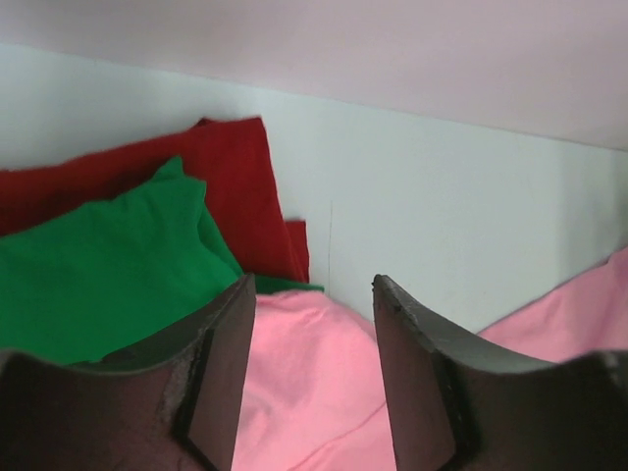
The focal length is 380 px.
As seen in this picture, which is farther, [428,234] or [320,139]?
[428,234]

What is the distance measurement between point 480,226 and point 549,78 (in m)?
0.15

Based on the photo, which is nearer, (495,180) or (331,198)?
(331,198)

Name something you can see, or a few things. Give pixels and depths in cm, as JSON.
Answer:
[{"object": "red t-shirt", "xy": [226, 167], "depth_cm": 26.9}, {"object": "green t-shirt", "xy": [98, 265], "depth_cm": 20.9}]

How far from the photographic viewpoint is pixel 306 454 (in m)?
0.30

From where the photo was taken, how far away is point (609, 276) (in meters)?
0.48

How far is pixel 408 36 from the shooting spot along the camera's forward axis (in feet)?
0.81

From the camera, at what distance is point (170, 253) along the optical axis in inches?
8.80

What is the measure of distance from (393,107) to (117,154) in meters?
0.24

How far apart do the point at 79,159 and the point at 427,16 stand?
0.23 metres

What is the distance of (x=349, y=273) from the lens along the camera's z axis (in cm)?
34.2

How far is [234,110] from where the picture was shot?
1.002ft

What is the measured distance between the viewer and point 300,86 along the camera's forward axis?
317 mm

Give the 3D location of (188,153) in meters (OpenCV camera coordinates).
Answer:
(-0.087, -0.057, 0.258)

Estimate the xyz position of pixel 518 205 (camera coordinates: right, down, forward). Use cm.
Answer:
(22.7, -3.7, 43.0)

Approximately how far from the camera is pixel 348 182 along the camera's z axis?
346mm

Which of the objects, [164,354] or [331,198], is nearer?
[164,354]

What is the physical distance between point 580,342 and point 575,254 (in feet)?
0.35
